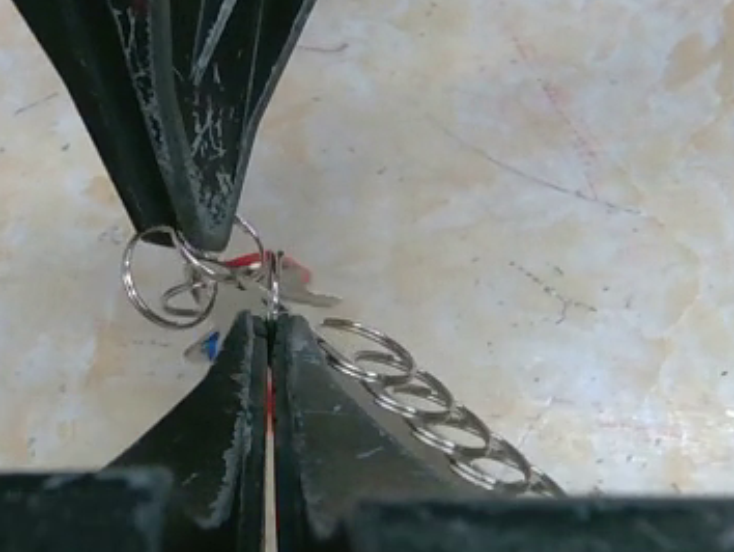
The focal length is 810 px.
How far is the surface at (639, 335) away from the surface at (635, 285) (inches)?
Best guess: 0.7 inches.
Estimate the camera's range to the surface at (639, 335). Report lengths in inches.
10.5 inches from the camera.
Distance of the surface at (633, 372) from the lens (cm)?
I'd say 26.0 centimetres.
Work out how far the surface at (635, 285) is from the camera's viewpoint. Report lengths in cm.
I'd estimate 27.4 centimetres.
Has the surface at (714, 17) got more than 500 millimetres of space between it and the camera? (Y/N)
N.
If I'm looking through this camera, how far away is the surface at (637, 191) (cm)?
29.2 centimetres, roughly.
